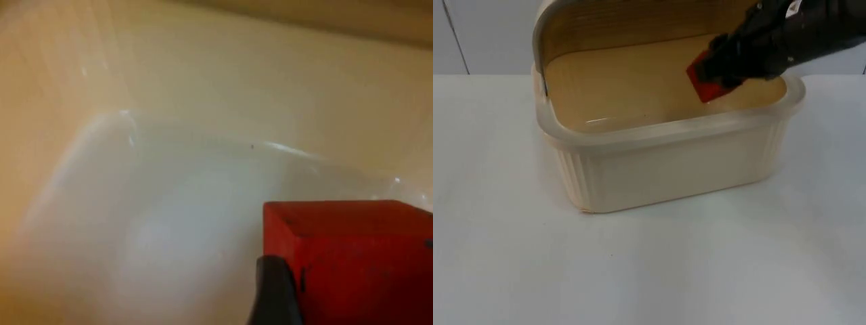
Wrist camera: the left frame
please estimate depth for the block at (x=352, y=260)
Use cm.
It's roughly 10.6cm from the lens.
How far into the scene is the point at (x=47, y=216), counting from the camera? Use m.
About 0.301m.
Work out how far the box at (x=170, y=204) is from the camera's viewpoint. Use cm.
It's roughly 30.7cm from the lens.
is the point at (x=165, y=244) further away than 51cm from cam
no
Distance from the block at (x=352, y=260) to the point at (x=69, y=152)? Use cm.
It comes to 27.3cm.
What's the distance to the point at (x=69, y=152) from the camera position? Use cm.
The point at (x=69, y=152) sits about 33.0cm away.
